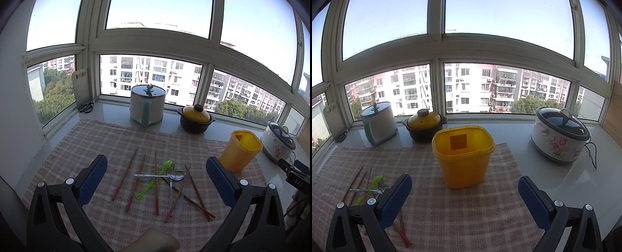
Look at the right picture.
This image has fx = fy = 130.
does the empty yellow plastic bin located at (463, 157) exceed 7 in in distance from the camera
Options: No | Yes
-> Yes
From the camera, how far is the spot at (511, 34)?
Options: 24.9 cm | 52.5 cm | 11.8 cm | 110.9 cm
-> 52.5 cm
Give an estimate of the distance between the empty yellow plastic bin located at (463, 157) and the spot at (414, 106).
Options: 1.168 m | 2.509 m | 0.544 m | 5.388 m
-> 0.544 m
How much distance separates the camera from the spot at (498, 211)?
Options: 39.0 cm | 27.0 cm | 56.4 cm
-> 27.0 cm
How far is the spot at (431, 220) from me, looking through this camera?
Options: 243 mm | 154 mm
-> 243 mm
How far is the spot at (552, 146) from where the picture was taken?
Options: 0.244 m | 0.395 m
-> 0.395 m
